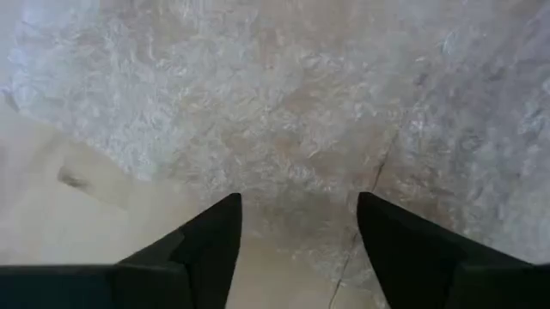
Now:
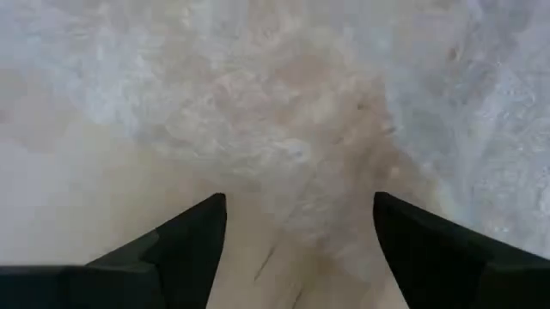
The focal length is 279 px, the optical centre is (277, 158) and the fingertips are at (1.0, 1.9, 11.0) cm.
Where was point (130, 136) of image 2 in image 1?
[180, 190]
